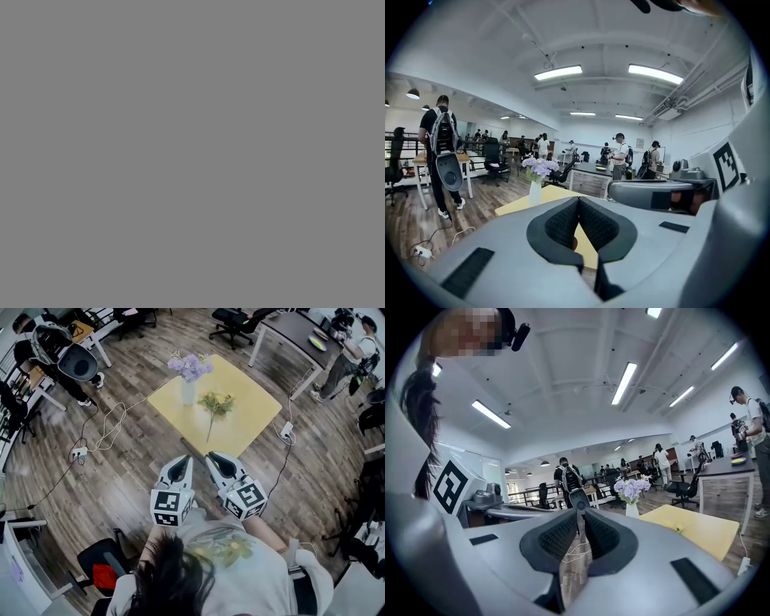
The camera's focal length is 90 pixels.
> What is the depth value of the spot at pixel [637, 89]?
2.62 m.
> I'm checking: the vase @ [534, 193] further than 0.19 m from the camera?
yes
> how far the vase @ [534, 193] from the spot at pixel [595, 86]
They're about 4.08 m apart.
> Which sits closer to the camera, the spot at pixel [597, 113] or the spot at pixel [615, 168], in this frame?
Closer: the spot at pixel [615, 168]
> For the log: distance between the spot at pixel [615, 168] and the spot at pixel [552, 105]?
I get 5.01 m.
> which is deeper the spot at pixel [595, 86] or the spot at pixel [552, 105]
The spot at pixel [552, 105], it's more distant.
